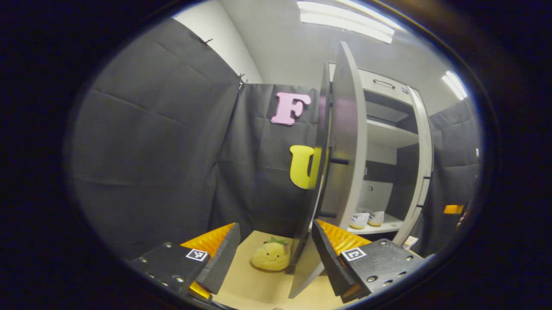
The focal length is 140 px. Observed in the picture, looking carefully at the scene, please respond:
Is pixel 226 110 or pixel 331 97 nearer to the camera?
pixel 331 97

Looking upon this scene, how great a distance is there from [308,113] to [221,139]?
732 mm

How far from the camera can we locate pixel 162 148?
0.525 meters

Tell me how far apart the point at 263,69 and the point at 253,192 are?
9.744ft

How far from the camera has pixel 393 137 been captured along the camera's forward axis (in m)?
0.453

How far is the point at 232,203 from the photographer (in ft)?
3.119

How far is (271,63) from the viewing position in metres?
2.313

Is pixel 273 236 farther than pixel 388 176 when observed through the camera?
Yes

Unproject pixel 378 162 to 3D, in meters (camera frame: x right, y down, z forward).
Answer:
(0.569, 0.045, 0.616)

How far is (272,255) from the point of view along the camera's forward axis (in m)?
0.525

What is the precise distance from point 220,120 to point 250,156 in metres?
0.401

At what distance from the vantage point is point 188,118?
675mm

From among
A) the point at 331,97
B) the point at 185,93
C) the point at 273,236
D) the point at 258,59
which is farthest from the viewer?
the point at 258,59

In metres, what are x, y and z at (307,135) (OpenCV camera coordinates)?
(0.234, -0.178, 1.024)

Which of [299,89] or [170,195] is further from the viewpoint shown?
[299,89]

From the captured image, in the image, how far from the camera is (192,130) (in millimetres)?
723

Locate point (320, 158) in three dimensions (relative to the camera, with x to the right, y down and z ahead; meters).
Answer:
(0.144, 0.009, 0.442)

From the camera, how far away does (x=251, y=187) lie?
97.4 centimetres

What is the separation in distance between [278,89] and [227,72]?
0.509m

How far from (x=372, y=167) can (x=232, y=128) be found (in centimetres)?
104.2

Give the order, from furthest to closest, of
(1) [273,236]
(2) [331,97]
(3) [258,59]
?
(3) [258,59] → (1) [273,236] → (2) [331,97]

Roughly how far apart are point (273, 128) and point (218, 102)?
0.501 m

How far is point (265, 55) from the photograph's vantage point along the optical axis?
2.081 metres
